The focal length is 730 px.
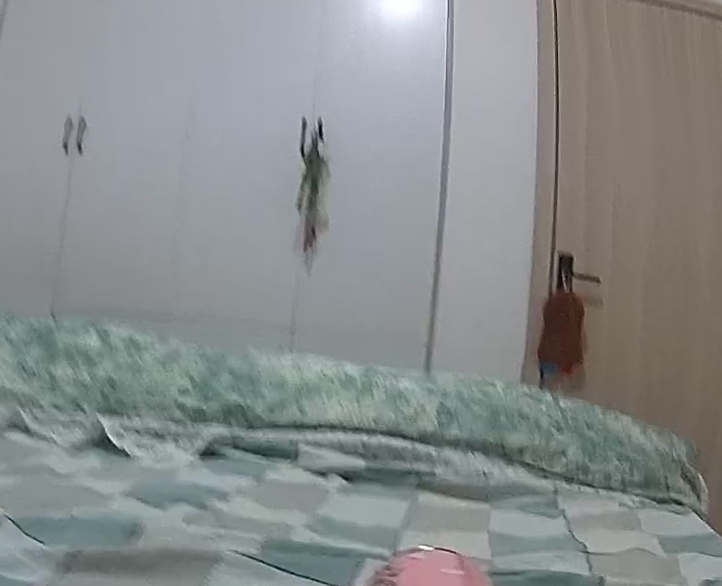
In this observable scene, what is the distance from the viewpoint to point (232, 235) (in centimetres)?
242.9

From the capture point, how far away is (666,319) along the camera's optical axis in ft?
7.458

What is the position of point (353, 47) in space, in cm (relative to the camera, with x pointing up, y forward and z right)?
(86.5, 247.7, -0.4)

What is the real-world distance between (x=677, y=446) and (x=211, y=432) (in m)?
0.805

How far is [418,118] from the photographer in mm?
2422

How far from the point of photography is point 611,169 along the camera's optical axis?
2348mm

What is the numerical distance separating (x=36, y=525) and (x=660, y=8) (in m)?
2.647

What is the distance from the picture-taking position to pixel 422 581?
1.092 ft

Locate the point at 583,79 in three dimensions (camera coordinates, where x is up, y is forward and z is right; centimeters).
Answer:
(75.8, 239.5, 78.3)

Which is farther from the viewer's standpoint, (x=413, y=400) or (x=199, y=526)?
(x=413, y=400)

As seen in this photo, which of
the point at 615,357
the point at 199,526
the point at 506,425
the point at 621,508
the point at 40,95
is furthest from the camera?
the point at 40,95

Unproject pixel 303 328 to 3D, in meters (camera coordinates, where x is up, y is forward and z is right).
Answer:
(-0.115, 2.370, -0.187)

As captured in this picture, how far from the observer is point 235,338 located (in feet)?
7.824

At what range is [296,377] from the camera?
1.192 meters

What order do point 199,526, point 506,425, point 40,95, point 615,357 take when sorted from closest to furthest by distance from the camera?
point 199,526
point 506,425
point 615,357
point 40,95

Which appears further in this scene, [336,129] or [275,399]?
[336,129]

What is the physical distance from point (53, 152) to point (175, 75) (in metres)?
0.540

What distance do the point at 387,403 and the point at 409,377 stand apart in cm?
10.3

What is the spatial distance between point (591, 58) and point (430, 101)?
605 millimetres

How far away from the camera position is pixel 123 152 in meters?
2.512

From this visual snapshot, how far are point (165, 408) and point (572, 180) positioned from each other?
5.524 feet

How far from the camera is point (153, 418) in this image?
1.118m

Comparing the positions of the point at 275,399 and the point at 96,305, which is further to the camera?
the point at 96,305
